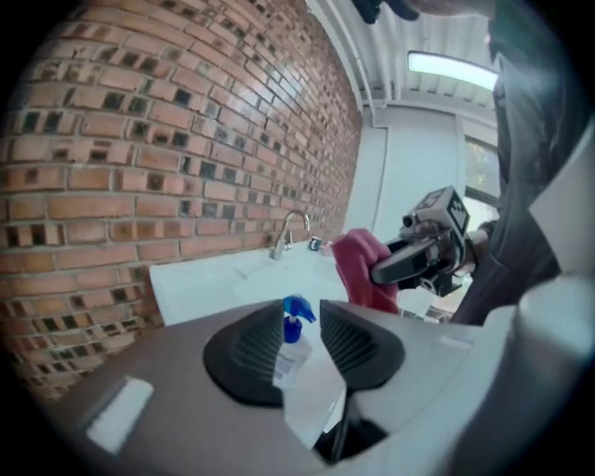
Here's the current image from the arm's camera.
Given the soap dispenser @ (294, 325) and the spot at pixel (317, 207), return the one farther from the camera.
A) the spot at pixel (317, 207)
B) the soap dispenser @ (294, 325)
A) the spot at pixel (317, 207)
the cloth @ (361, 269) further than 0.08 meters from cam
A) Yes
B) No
A) Yes
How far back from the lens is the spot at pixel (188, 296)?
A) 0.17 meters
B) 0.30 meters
B) 0.30 meters
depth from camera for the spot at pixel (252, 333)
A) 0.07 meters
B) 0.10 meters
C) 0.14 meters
A) 0.07 meters
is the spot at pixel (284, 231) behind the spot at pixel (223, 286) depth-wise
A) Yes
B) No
A) Yes
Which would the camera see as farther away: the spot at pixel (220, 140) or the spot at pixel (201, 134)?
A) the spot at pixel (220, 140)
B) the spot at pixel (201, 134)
A) the spot at pixel (220, 140)
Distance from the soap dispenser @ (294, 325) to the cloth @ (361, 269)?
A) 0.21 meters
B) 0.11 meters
B) 0.11 meters
